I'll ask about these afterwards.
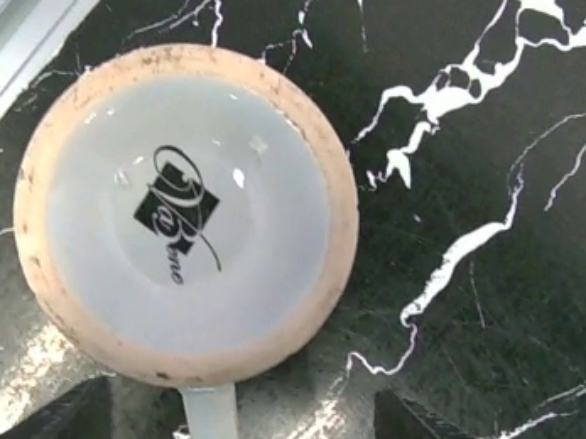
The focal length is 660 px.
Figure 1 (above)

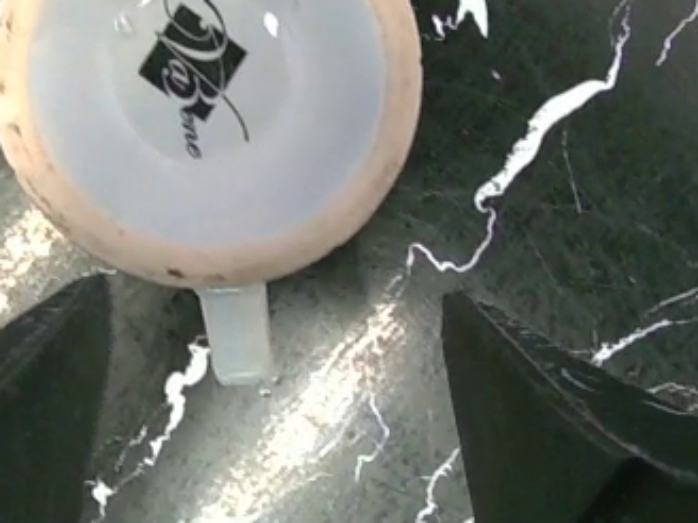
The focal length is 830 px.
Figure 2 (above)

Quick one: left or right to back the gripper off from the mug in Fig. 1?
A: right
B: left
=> A
